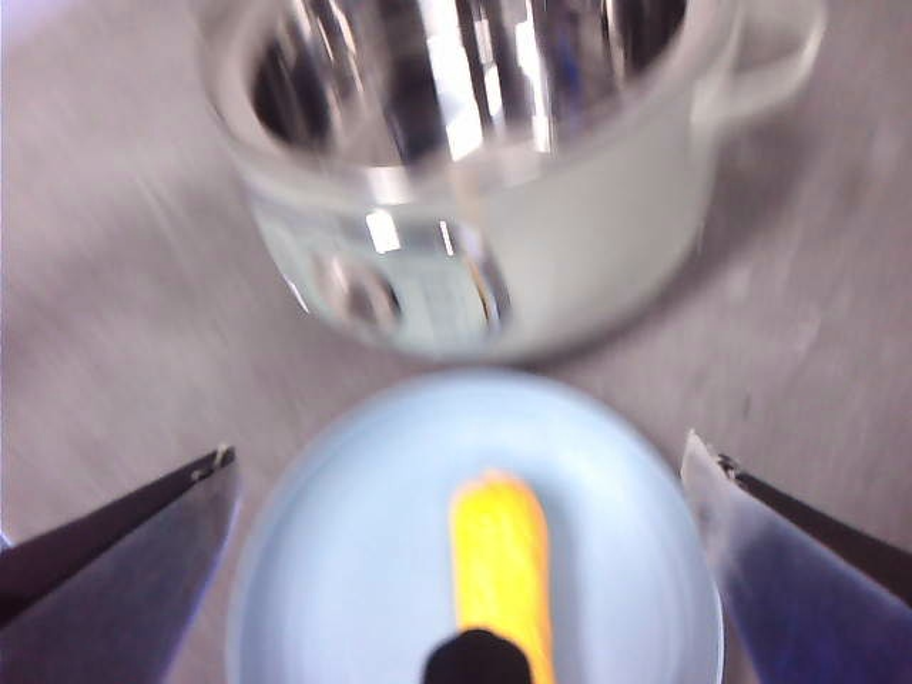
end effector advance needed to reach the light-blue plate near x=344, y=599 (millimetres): 113
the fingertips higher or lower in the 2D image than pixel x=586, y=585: higher
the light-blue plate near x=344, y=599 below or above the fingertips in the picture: below
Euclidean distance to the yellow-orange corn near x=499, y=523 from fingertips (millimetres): 134
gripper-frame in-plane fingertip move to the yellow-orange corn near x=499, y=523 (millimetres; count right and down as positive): [13, 90]
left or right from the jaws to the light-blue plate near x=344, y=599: left
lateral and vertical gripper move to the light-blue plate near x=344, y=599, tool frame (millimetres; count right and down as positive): [-55, 142]
